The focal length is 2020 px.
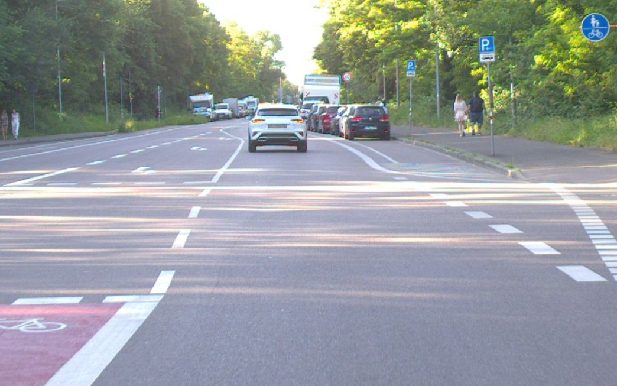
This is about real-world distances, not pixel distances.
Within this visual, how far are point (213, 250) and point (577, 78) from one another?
51007 mm

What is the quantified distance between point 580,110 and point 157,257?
172 feet

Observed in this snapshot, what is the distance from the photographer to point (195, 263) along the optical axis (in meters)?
18.3

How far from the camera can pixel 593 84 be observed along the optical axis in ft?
213

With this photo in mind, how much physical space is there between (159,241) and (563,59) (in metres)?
52.5

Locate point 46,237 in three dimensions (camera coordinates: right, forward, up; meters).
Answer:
(-2.89, 22.46, -0.48)

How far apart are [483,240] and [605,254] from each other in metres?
1.93

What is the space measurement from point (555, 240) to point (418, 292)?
5.30m

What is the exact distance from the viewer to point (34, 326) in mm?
13399

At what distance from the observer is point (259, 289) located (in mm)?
15848

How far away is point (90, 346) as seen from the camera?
40.4 ft

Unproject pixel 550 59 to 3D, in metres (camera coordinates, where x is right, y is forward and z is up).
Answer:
(8.72, 72.61, 4.74)

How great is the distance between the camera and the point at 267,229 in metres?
23.0

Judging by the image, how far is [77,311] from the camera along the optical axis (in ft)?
47.3

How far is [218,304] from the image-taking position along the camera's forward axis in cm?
1470

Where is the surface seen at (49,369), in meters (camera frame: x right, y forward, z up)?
(-1.44, 11.37, -0.97)

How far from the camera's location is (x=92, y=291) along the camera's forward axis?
15861 millimetres
